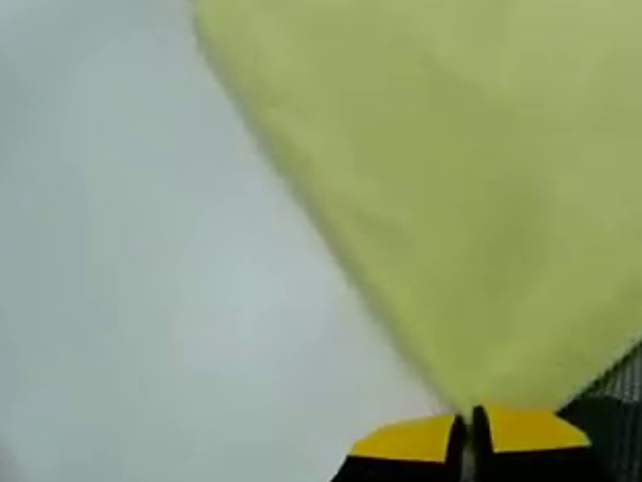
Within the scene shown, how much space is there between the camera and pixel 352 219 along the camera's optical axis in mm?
141

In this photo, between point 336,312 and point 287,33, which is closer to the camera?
point 336,312

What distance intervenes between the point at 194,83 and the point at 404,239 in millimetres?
107

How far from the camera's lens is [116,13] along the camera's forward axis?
0.636 ft

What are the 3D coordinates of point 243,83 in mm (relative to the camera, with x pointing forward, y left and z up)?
(163, 33, 59)

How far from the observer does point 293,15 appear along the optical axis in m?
0.168

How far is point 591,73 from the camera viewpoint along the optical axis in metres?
0.139

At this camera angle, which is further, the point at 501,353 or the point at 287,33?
the point at 287,33

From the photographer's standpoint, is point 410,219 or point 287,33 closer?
point 410,219

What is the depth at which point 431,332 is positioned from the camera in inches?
5.01

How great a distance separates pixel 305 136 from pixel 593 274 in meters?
0.109

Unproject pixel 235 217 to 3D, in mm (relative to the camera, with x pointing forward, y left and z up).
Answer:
(149, 30, 8)

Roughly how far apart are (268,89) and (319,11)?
1.67 inches

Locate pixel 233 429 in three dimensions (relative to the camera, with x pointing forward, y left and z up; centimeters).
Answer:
(13.1, 3.2, -5.9)

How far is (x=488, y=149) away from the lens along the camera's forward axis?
13.8 cm

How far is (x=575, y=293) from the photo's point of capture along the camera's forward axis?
0.120m

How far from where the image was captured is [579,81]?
0.139m

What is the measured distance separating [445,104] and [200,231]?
0.318 ft

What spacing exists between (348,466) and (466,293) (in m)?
0.067

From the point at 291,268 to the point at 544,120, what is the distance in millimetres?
102

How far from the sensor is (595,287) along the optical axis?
11.9 centimetres
